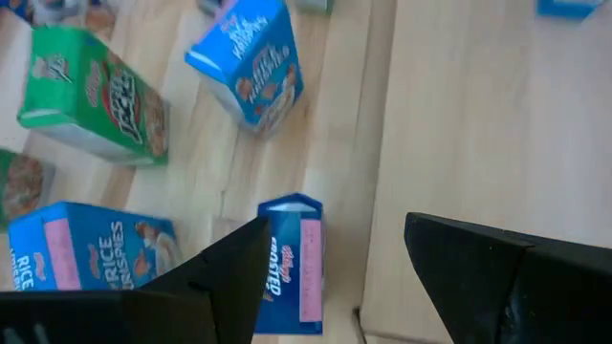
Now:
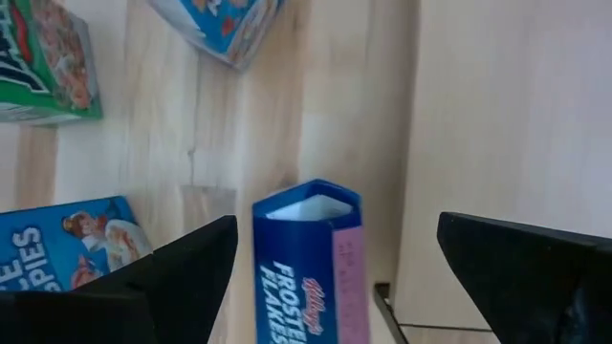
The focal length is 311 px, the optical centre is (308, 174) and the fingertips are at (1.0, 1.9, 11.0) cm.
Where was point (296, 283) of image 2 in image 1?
[278, 248]
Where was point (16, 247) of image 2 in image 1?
[110, 231]
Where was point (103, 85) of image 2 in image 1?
[172, 144]
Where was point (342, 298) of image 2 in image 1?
[304, 261]
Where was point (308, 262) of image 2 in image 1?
[286, 237]
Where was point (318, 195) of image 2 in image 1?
[297, 205]
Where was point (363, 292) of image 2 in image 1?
[319, 262]
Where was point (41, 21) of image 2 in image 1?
[147, 102]
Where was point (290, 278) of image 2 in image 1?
[275, 245]
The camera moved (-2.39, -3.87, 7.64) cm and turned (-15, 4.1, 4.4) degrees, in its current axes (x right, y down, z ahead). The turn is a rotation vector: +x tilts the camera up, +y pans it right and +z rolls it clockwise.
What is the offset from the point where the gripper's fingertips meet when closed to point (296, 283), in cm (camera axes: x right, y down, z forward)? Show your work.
Same point in image 1: (278, 248)
Lens distortion: small
Corrected for the turn = (278, 248) rotated by (15, -4.1, -4.4) degrees = (259, 168)
Parallax in y = 168 − 283 = -115 px
Pixels from centre = 168 − 174 = -6 px
Depth = (focal length × move down − pixels from centre × move ahead) / parallax = (311 × (-3.87) − (-6) × 7.64) / (-115) = (-1203.57 − (-45.84)) / (-115) = -1157.73 / (-115) = 10.1 cm
Right of the camera = (x − centre x) × depth / focal length = (296 − 308) × 10.1 / 311 = -0.4 cm
Down from the camera = (y − centre y) × depth / focal length = (283 − 174) × 10.1 / 311 = 3.5 cm
From the fingertips = (right, down, depth) − fingertips = (-0.4, 3.5, 10.1) − (1.0, 1.9, 11.0) = (-1.4, 1.6, -0.9) cm
Between the fingers? maybe
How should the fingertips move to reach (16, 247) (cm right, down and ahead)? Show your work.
Same point in image 1: (110, 231)
Lens distortion: small
Corrected for the turn = (110, 231) rotated by (15, -4.1, -4.4) degrees = (84, 166)
Parallax in y = 166 − 247 = -81 px
Pixels from centre = 166 − 174 = -8 px
Depth = (focal length × move down − pixels from centre × move ahead) / parallax = (311 × (-3.87) − (-8) × 7.64) / (-81) = (-1203.57 − (-61.12)) / (-81) = -1142.45 / (-81) = 14.1 cm
Right of the camera ≈ -13.4 cm
Down from the camera ≈ 3.4 cm
From the fingertips = (right, down, depth) − fingertips = (-13.4, 3.4, 14.1) − (1.0, 1.9, 11.0) = (-14.4, 1.5, 3.1) cm
Between the fingers? no
